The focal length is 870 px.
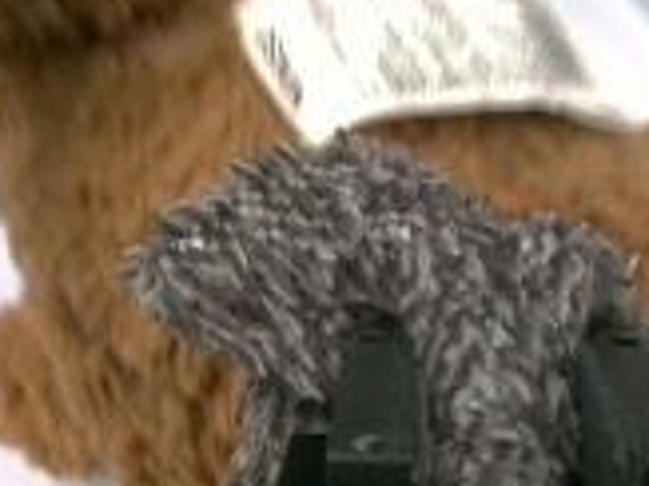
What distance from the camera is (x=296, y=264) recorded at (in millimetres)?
107

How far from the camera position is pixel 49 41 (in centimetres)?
17.4

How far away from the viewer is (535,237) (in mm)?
110

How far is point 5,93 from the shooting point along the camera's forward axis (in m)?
0.18

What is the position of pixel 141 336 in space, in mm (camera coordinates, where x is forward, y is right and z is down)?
(149, -31, 16)

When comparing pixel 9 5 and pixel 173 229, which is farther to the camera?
pixel 9 5

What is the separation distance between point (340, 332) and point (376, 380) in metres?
0.02

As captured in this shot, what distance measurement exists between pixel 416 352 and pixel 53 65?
0.11 metres

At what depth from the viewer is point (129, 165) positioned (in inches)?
6.52

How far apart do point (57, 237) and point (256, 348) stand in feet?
0.25

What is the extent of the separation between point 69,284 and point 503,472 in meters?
0.11

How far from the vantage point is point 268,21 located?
0.17m

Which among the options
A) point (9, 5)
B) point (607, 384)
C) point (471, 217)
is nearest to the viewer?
point (607, 384)

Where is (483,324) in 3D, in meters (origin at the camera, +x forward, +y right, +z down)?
(0.094, 0.018, 0.009)

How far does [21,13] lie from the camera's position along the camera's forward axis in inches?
6.62

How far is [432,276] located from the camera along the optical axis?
101 mm

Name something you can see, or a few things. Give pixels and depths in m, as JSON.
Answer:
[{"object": "bear", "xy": [161, 145], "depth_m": 0.165}]
